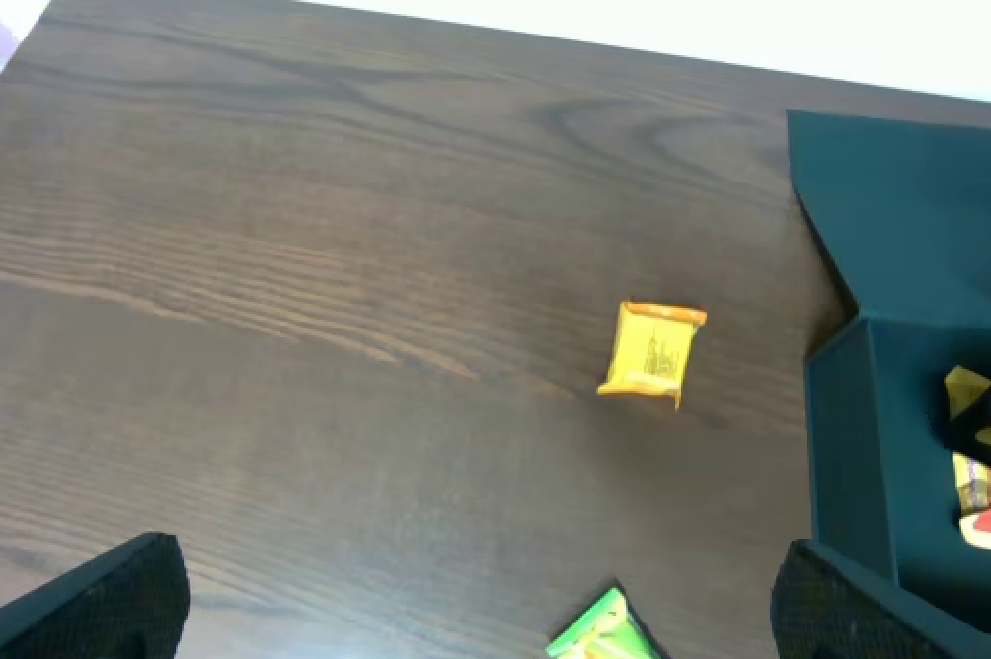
Q: In the unaltered camera image, is the yellow Apollo packet at (656,326) to the right or left of the gripper? Answer in JSON.
A: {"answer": "right"}
Q: If this photo were flipped top-to-bottom, on which side of centre would the yellow Apollo packet at (656,326) be: left or right? Answer in JSON.
A: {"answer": "right"}
Q: Would a line sliding down from the top of the photo reach the yellow Apollo packet at (656,326) before the green packet at (603,650)? Answer in JSON.
A: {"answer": "yes"}
